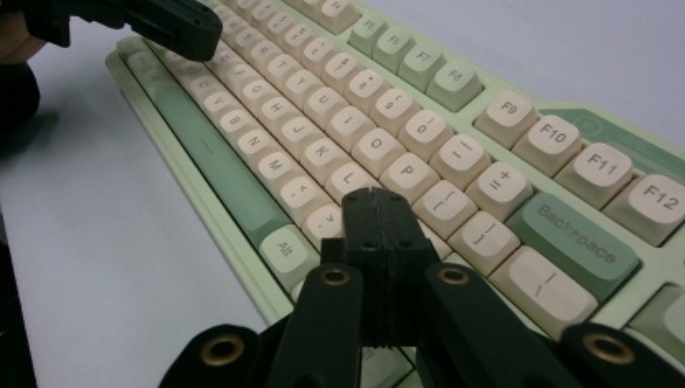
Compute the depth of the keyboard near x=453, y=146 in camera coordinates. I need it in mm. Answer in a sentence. It's roughly 140 millimetres from the lens.
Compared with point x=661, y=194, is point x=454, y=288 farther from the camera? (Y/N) N
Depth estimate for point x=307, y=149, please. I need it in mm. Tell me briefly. Depth: 158 millimetres.
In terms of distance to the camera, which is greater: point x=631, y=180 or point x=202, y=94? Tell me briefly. Looks like point x=202, y=94.
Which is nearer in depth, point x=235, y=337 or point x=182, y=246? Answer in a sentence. Point x=235, y=337 sits closer.
